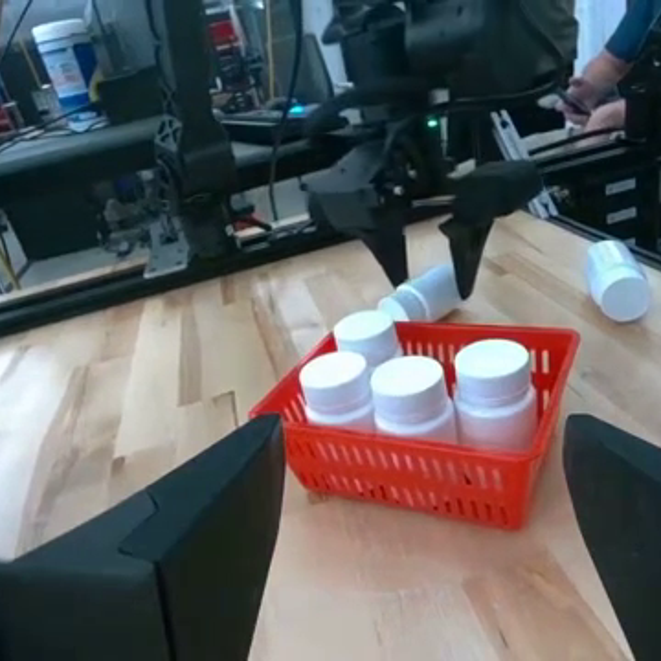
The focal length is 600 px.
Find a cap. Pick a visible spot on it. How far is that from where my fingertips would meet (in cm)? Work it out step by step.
Where the fingertips would meet: pixel (427, 440), depth ≈ 11.0 cm
Cap: pixel (491, 364), depth ≈ 28.1 cm
Ahead = object depth - fingertip depth = 28.1 - 11.0 = 17.1 cm
Right of the fingertips ≈ 4.6 cm
Down from the fingertips ≈ -0.6 cm
Straight-line distance = √(ahead² + right² + down²) = √(17.1² + 4.6² + (-0.6)²) = 17.7 cm
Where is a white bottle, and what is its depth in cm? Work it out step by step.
Position in the image: (496, 401)
Opposite edges: (456, 395), (535, 395)
Span in the image = 535 - 456 = 79 px
Physical span ≈ 3.8 cm
Depth = focal length × physical span / span in the image = 600 × 3.8 / 79 = 28.9 cm
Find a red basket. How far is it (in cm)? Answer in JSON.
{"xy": [459, 483], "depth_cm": 27.4}
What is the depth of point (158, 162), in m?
0.640
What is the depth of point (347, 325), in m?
0.350
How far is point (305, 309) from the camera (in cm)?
56.9
